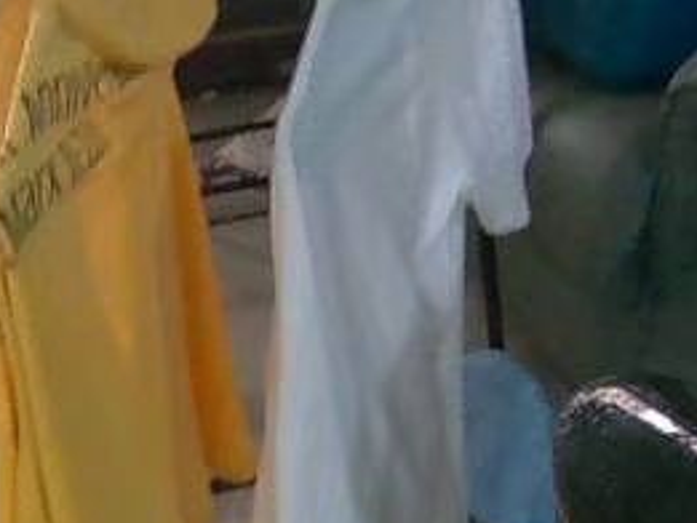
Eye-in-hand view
Need depth of pixel (668, 300) from the camera.
104.0 cm
Estimate how far from the lens pixel (121, 230) is.
59.0 cm
Q: distance between pixel (668, 300) and pixel (519, 140)?
28.3 cm
Where along the depth axis is pixel (46, 422), counting from the camera?
50.1 cm
